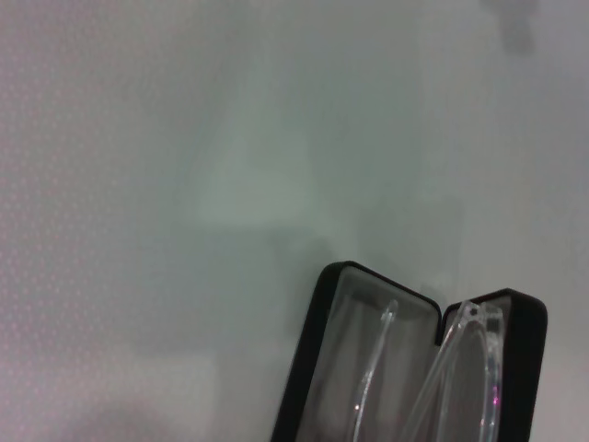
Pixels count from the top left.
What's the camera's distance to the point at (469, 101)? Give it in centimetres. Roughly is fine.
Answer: I'd say 30 centimetres.
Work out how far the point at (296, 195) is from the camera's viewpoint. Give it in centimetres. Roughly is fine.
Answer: It's about 23 centimetres away.
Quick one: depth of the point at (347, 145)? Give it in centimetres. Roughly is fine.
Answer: The depth is 25 centimetres.
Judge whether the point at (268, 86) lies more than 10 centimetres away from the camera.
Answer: yep
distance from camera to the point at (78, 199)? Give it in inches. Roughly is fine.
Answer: 7 inches, roughly.
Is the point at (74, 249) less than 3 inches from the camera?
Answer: nope
